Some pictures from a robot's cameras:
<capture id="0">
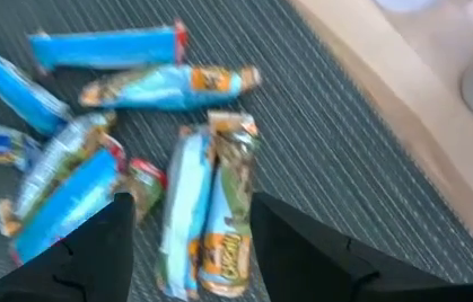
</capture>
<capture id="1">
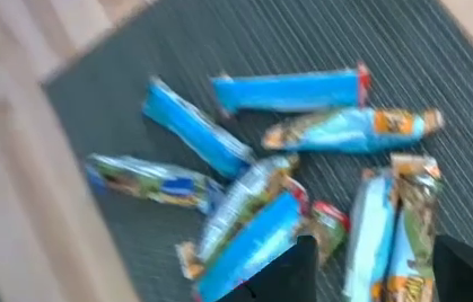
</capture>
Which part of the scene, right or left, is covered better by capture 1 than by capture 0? Left.
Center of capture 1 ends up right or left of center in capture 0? Left.
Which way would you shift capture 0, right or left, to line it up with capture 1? Right.
